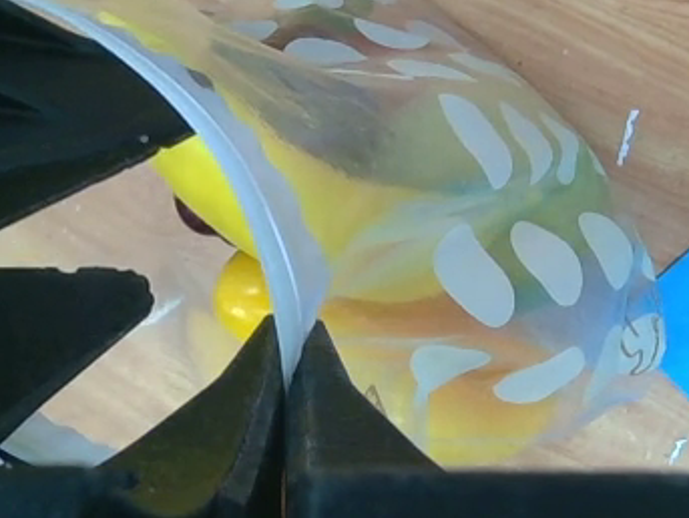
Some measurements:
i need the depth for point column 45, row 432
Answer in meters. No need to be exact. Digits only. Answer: 0.44
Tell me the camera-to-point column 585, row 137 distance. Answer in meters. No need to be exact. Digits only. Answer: 0.36
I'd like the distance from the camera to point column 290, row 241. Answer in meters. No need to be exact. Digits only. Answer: 0.12
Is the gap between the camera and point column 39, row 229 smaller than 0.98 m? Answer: Yes
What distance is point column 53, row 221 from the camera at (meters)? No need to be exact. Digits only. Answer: 0.42
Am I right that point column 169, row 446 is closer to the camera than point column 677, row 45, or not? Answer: Yes
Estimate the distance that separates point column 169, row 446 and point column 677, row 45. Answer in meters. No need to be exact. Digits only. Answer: 0.33
